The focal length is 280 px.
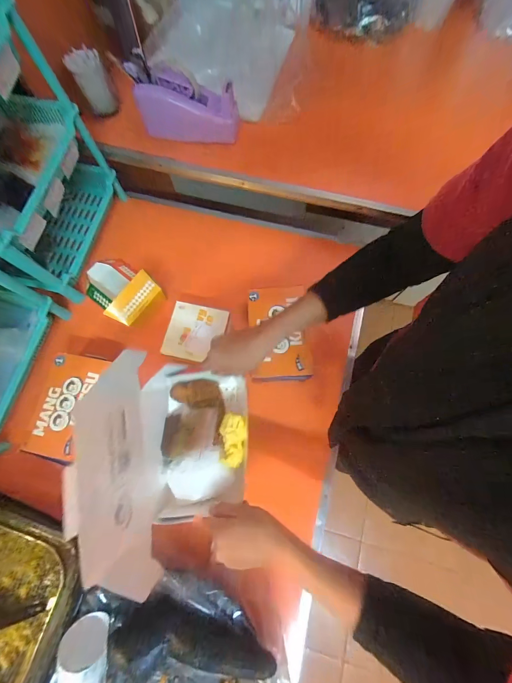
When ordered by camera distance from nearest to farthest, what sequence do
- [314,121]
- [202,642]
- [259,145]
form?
[202,642] < [259,145] < [314,121]

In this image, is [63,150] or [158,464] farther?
[63,150]

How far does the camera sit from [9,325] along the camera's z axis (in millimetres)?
566

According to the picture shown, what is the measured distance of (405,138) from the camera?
106.0cm

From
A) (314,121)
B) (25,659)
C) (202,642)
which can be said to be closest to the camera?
(202,642)

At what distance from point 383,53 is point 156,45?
1.879ft

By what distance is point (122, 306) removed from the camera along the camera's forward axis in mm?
502

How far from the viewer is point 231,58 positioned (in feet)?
2.443

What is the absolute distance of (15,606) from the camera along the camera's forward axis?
44.3 centimetres

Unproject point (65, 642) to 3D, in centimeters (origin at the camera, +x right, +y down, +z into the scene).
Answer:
(-25.1, 39.5, 37.1)

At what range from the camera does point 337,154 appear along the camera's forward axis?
1099 millimetres

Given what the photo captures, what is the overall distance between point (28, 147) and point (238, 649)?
88.3 centimetres

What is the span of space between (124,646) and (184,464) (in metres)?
0.232

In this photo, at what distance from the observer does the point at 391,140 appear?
3.518 feet

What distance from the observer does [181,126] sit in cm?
57.9

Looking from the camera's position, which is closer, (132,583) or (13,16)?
(132,583)

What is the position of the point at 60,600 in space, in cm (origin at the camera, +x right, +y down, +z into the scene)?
(-27.7, 36.7, 40.1)

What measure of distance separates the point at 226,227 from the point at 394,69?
679 millimetres

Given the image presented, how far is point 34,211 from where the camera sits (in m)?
0.475

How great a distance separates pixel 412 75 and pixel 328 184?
0.471m

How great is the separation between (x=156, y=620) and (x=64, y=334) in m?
0.521

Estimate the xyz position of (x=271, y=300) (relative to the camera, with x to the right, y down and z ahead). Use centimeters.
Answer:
(3.0, -8.0, 55.2)

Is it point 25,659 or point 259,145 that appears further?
point 259,145
